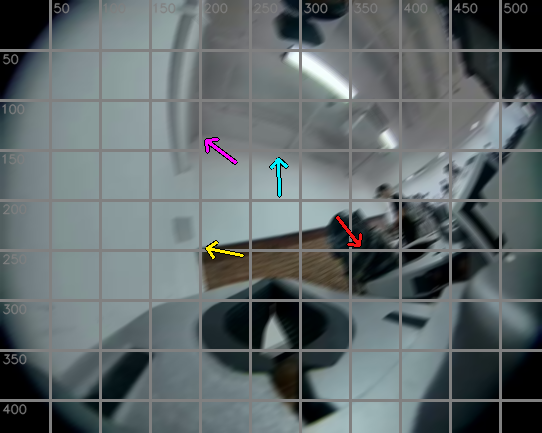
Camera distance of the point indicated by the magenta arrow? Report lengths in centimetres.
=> 166 cm
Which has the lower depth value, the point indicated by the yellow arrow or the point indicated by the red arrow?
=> the point indicated by the red arrow
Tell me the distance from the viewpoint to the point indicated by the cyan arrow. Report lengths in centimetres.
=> 217 cm
